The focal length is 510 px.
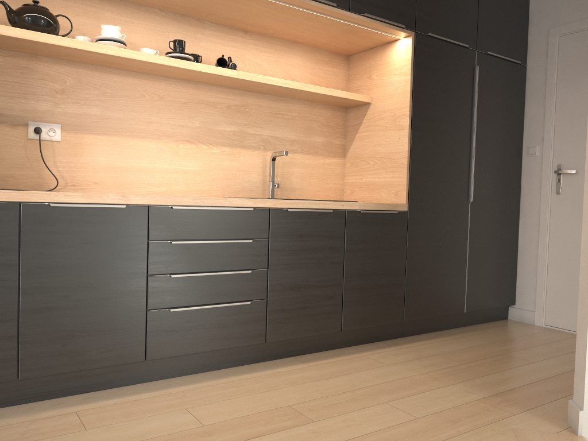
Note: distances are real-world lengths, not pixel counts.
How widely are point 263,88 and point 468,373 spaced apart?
1954mm

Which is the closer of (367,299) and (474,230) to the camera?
(367,299)

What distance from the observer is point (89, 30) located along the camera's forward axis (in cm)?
261

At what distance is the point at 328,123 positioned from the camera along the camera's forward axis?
3507mm

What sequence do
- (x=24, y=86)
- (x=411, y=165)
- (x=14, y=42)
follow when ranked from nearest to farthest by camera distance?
1. (x=14, y=42)
2. (x=24, y=86)
3. (x=411, y=165)

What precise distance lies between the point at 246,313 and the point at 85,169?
1.11m

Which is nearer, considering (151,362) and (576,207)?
(151,362)

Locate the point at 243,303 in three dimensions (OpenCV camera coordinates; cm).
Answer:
(-25, 41, 250)

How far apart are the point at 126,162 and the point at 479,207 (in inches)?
92.3

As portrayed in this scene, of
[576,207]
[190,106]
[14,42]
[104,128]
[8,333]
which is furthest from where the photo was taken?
[576,207]

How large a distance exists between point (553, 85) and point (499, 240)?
116 centimetres

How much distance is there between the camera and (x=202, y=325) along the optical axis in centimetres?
240

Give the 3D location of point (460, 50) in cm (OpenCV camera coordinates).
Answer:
(109, -111, 334)

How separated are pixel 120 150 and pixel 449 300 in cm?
227

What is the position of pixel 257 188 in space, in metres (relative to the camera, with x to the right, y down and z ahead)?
(-0.23, -0.20, 3.21)

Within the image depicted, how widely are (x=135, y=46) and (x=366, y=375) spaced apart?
2.10 m

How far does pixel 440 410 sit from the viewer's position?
6.87ft

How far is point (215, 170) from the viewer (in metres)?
3.05

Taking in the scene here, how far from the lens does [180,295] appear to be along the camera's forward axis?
7.64 ft

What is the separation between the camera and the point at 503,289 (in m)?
3.74

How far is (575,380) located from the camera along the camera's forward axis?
198 cm

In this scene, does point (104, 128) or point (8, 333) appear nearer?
point (8, 333)

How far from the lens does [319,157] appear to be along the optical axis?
11.4 ft
